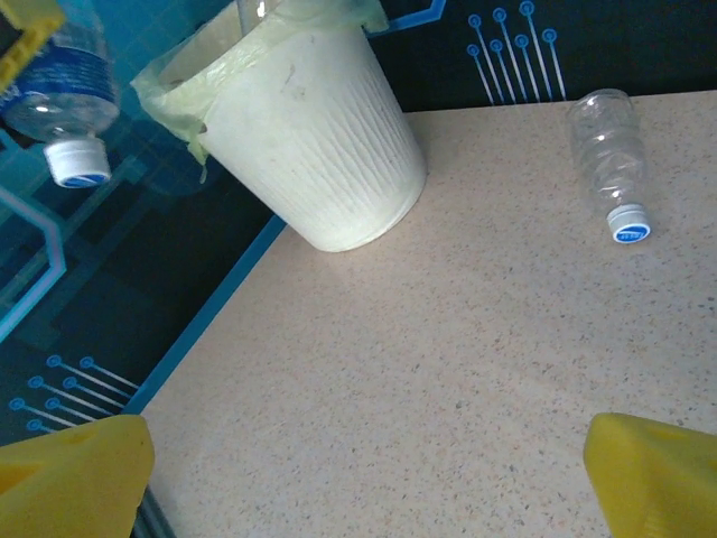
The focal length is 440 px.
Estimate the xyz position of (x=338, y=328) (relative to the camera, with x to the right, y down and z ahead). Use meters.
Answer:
(-0.026, 0.069, 0.547)

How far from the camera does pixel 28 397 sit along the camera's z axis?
0.634 metres

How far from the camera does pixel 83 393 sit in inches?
26.85

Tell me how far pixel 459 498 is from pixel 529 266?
23.3 cm

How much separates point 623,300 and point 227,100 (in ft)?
1.383

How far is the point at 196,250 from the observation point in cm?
75.9

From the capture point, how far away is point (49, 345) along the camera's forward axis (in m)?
0.639

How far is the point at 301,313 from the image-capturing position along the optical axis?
1.980 feet

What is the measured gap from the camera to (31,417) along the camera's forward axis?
642 mm

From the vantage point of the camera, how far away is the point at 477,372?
1.355 ft

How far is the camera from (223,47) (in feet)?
2.069

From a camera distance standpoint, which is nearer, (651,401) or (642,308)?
(651,401)

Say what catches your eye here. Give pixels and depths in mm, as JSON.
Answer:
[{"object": "bin", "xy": [325, 136], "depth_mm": 504}, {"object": "raised bottle", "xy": [74, 119], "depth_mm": 293}]

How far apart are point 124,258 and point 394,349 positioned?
0.468 m

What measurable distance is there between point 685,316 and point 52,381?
79.3cm

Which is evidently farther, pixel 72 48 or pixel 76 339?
pixel 76 339

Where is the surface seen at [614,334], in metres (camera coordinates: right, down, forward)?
(0.214, 0.051, 0.367)

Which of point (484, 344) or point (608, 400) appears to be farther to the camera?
point (484, 344)
